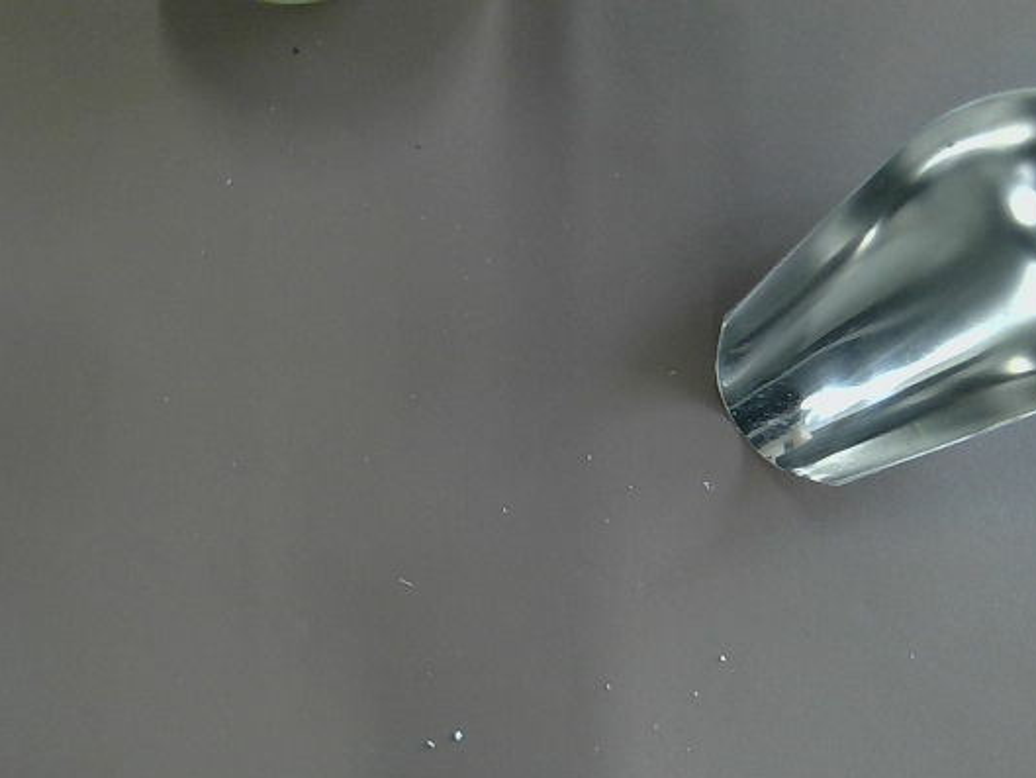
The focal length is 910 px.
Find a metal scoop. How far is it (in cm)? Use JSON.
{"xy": [950, 304], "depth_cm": 28.6}
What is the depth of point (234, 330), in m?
0.360
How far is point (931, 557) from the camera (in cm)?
31.7
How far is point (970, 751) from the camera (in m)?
0.313
